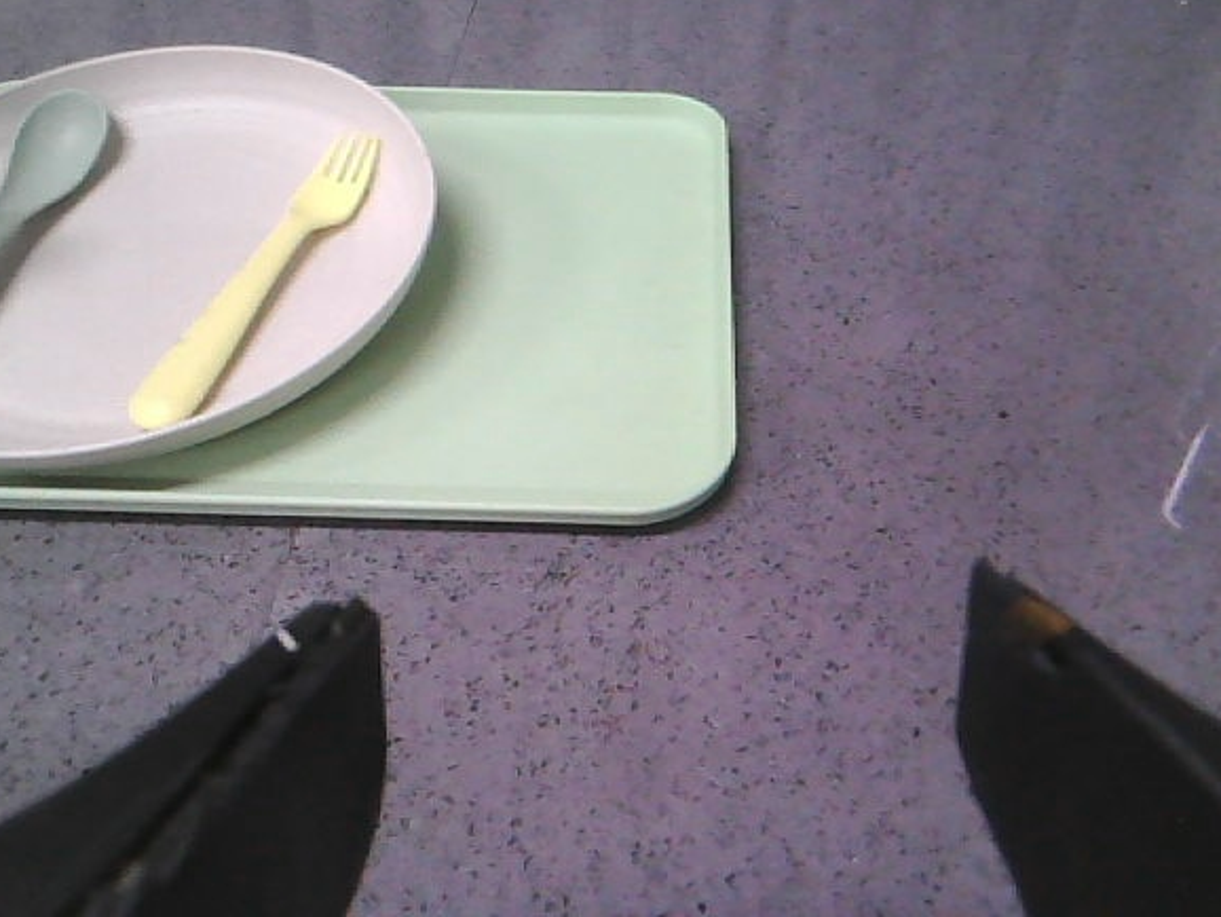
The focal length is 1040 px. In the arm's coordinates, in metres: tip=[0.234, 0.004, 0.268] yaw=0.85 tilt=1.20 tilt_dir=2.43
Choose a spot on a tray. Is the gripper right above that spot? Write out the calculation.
Tray: pixel (550, 377)
Spot straight below the gripper: below the image
Offset right in the image ≈ -0.044 m
Offset up in the image ≈ 0.218 m
Image right, in the arm's axes = (cos(yaw), sin(yaw)) = (cos(0.85), sin(0.85)) = (0.660, 0.751)
Image up, in the arm's axes = (-sin(yaw), cos(yaw)) = (-0.751, 0.660)
Move = offset right · image right + offset up · image up = -0.044 · (0.660, 0.751) + 0.218 · (-0.751, 0.660) = (-0.193, 0.111) m
Target = tip + move = (0.234, 0.004) + (-0.193, 0.111) = (0.041, 0.115) m
Distance to move = √((-0.193)² + 0.111²) = 0.223 m
Lined up (within 0.02 m)? 0.223 ≥ 0.02, so no
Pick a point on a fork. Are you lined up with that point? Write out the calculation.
Fork: pixel (174, 389)
Spot straight below the gripper: below the image
Offset right in the image ≈ -0.177 m
Offset up in the image ≈ 0.212 m
Image right, in the arm's axes = (cos(yaw), sin(yaw)) = (cos(0.85), sin(0.85)) = (0.660, 0.751)
Image up, in the arm's axes = (-sin(yaw), cos(yaw)) = (-0.751, 0.660)
Move = offset right · image right + offset up · image up = -0.177 · (0.660, 0.751) + 0.212 · (-0.751, 0.660) = (-0.276, 0.007) m
Target = tip + move = (0.234, 0.004) + (-0.276, 0.007) = (-0.042, 0.011) m
Distance to move = √((-0.276)² + 0.007²) = 0.276 m
Lined up (within 0.02 m)? 0.276 ≥ 0.02, so no
